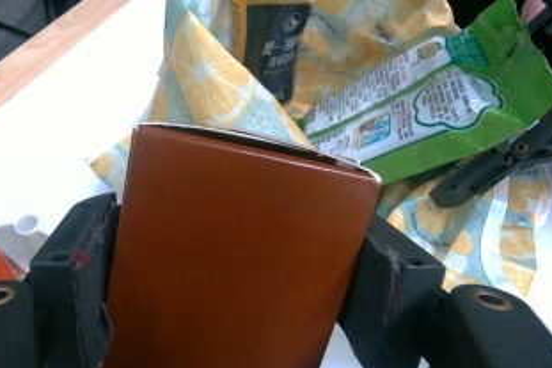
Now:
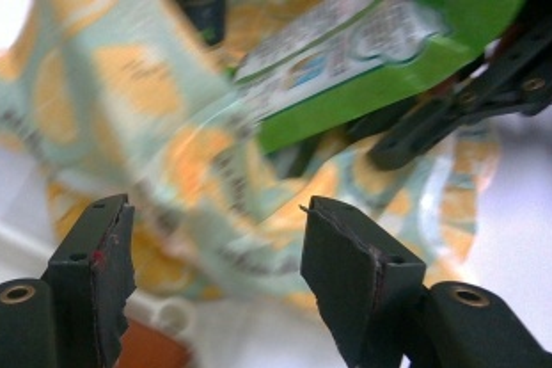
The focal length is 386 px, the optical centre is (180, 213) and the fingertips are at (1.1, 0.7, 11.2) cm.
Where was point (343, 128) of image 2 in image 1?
[409, 178]
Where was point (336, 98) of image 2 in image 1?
[403, 156]
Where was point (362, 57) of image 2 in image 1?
[427, 123]
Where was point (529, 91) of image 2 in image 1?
out of view
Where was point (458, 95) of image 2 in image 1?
[513, 144]
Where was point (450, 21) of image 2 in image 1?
[505, 93]
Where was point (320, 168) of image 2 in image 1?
[389, 216]
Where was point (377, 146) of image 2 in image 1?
[438, 191]
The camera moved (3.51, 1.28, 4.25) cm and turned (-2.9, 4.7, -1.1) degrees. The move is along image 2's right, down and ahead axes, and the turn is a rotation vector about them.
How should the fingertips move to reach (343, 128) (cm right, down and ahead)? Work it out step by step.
In image 1: (409, 178)
Lens distortion: small
Without the rotation = (409, 178) rotated by (2.9, -4.7, 1.1) degrees = (370, 164)
Shift in y = 164 - 128 = 36 px
Pixels from centre = 164 - 213 = -49 px
Depth = (focal length * move down - pixels from centre * move ahead) / shift = (386 * 1.28 - (-49) * 4.25) / 36 = (494.08 - (-208.25)) / 36 = 702.33 / 36 = 19.5 cm
Right of the camera = (x - centre x) * depth / focal length = (343 - 180) * 19.5 / 386 = 8.2 cm
Down from the camera = (y - centre y) * depth / focal length = (128 - 213) * 19.5 / 386 = -4.3 cm
Offset = (right, down, depth) - fingertips = (8.2, -4.3, 19.5) - (1.1, 0.7, 11.2) = (7.1, -5.0, 8.3) cm
Would closing now pinch that exact spot? no
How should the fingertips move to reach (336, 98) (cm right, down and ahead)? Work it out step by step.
In image 1: (403, 156)
Lens distortion: small
Without the rotation = (403, 156) rotated by (2.9, -4.7, 1.1) degrees = (365, 143)
Shift in y = 143 - 98 = 45 px
Pixels from centre = 143 - 213 = -70 px
Depth = (focal length * move down - pixels from centre * move ahead) / shift = (386 * 1.28 - (-70) * 4.25) / 45 = (494.08 - (-297.5)) / 45 = 791.58 / 45 = 17.6 cm
Right of the camera = (x - centre x) * depth / focal length = (336 - 180) * 17.6 / 386 = 7.1 cm
Down from the camera = (y - centre y) * depth / focal length = (98 - 213) * 17.6 / 386 = -5.2 cm
Offset = (right, down, depth) - fingertips = (7.1, -5.2, 17.6) - (1.1, 0.7, 11.2) = (6.0, -5.9, 6.4) cm
Would closing now pinch that exact spot? no
